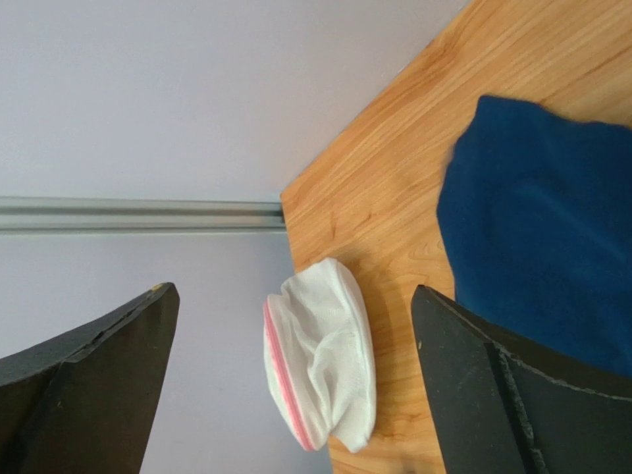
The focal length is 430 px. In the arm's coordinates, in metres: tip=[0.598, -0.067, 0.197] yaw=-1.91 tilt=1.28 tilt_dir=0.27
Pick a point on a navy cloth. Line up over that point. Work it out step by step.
Navy cloth: at (577, 201)
Where the gripper would land: (575, 284)
Gap right in the image: about 0.005 m
Gap up in the image: about 0.043 m
Image right, in the arm's axes = (cos(yaw), sin(yaw)) = (cos(-1.91), sin(-1.91)) = (-0.333, -0.943)
Image up, in the arm's axes = (-sin(yaw), cos(yaw)) = (0.943, -0.333)
Move = gap right * image right + gap up * image up = 0.005 * (-0.333, -0.943) + 0.043 * (0.943, -0.333) = (0.039, -0.019) m
New position = tip + move = (0.598, -0.067) + (0.039, -0.019) = (0.637, -0.086) m
Length of the move = sqrt(0.039^2 + (-0.019)^2) = 0.043 m
Lined up to begin with (within 0.02 m)? 0.043 >= 0.02, so no
